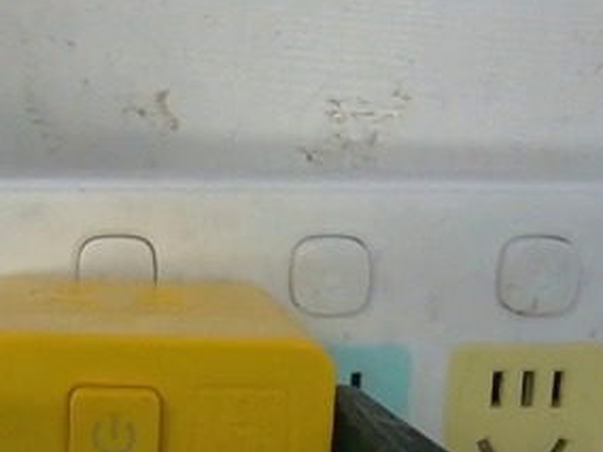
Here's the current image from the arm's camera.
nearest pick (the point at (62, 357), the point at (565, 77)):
point at (62, 357)
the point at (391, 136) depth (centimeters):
30.5
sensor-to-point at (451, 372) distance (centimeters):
18.9
